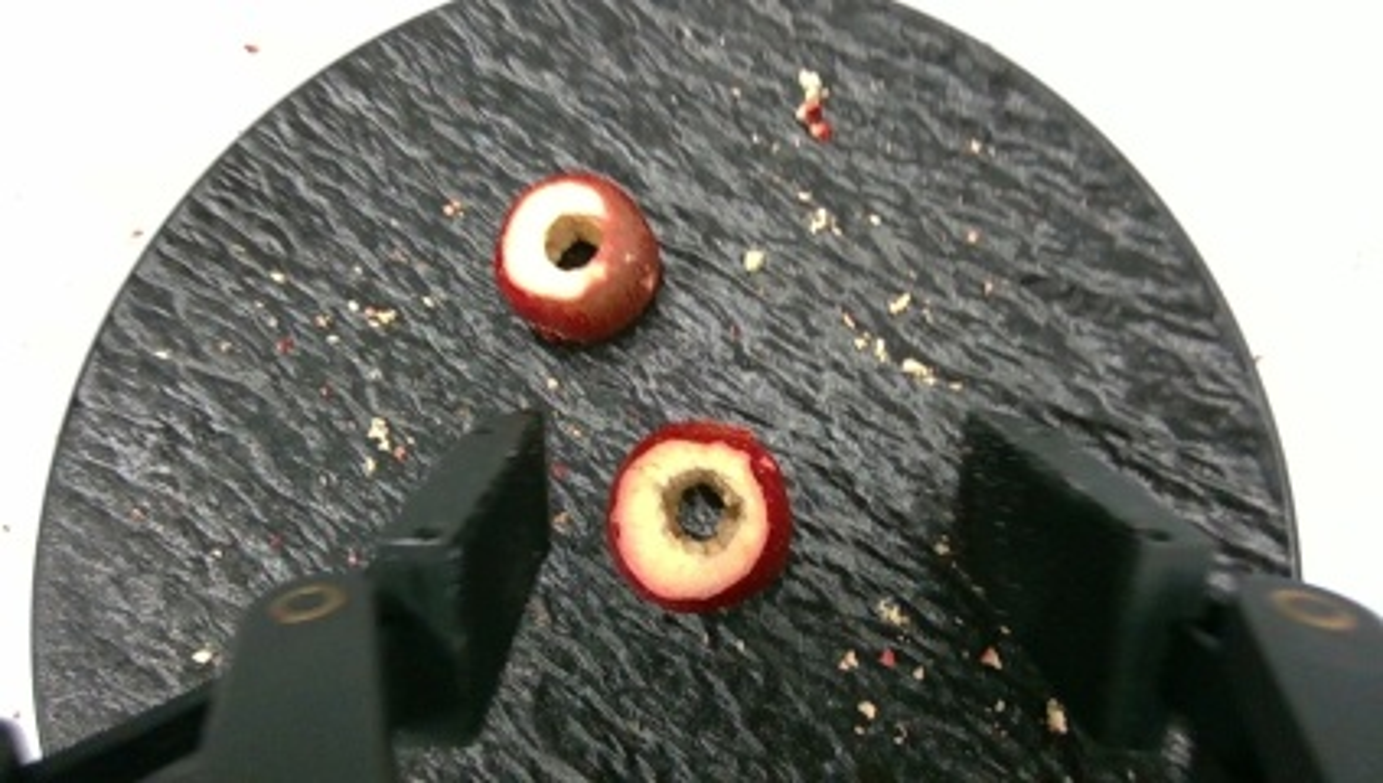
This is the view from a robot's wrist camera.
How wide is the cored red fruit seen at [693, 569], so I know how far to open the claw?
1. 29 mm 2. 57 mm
1. 29 mm
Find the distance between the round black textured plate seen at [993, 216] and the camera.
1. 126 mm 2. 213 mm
1. 126 mm
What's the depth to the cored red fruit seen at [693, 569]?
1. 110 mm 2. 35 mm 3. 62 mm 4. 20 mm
1. 110 mm
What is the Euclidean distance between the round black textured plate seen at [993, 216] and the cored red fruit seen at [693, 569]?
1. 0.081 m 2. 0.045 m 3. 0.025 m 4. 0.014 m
1. 0.081 m
